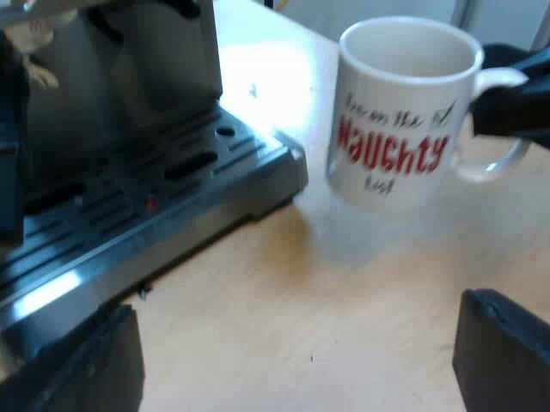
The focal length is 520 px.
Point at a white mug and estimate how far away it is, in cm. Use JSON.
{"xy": [400, 120], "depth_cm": 28.5}
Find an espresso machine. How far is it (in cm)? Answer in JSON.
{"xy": [129, 60], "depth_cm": 44.6}
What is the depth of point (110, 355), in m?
0.100
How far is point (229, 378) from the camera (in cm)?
38.0
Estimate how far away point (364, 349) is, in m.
0.408
